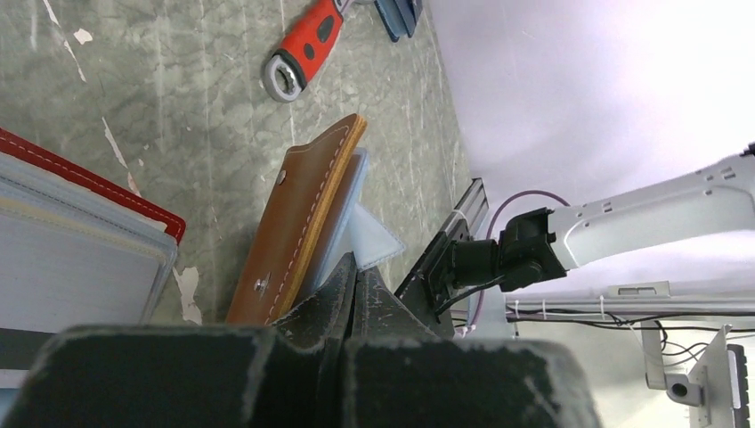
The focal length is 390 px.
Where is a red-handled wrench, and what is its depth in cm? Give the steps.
Pixel: (303, 53)
Edges: (289, 32), (325, 58)
Apparent size = sqrt((325 - 289)**2 + (58 - 32)**2) = 44 px
Physical size ~ 3.6 cm
Depth = focal length * physical size / apparent size = 390 * 3.6 / 44 = 31.9 cm
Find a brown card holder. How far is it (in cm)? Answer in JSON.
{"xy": [315, 160], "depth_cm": 16.2}
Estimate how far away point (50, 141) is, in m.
0.16
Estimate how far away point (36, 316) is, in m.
0.14
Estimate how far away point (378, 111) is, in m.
0.43
